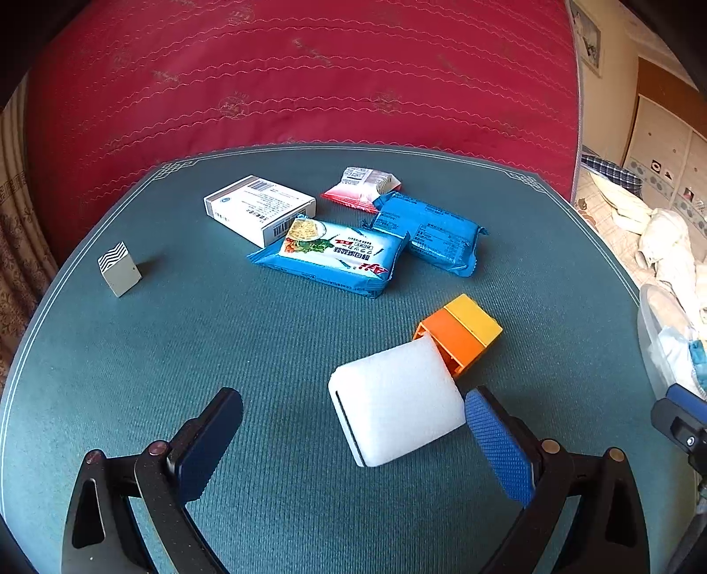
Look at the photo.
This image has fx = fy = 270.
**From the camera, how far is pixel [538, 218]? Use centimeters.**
29.9 cm

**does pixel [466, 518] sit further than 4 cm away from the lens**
Yep

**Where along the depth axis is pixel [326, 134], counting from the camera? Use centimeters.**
47.4 cm

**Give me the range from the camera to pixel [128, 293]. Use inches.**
6.8 in

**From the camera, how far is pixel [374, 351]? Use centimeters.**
15.7 cm

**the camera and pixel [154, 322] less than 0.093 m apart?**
Nope

